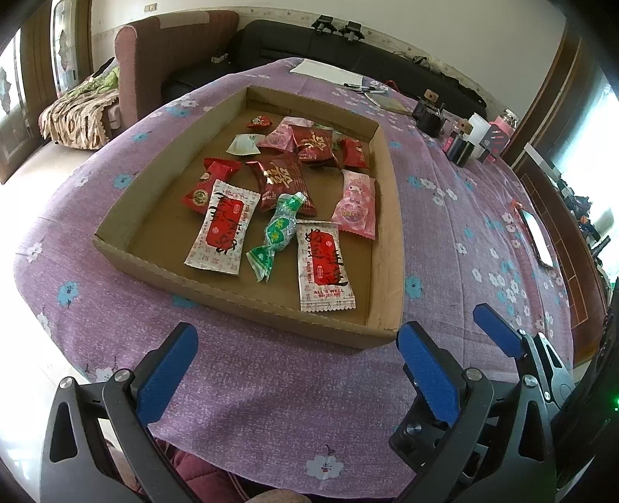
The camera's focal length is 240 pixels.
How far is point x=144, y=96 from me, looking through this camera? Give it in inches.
34.8 in
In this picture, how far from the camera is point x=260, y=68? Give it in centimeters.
43.4 cm
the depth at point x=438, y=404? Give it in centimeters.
6.2 cm
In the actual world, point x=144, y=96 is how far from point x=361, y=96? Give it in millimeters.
1170 mm
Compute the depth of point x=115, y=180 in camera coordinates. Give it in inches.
7.0 in
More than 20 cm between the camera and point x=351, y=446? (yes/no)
No
